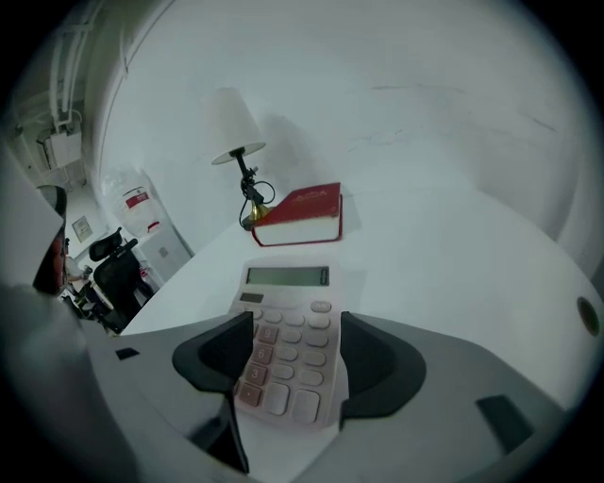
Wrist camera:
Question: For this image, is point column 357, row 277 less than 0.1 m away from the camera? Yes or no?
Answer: no

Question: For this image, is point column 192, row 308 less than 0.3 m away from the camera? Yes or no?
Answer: yes

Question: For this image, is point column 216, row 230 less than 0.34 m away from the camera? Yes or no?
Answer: no

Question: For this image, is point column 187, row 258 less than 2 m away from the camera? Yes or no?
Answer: yes

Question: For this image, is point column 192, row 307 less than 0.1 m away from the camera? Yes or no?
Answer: no

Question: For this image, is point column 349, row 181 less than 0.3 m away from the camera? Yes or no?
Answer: no

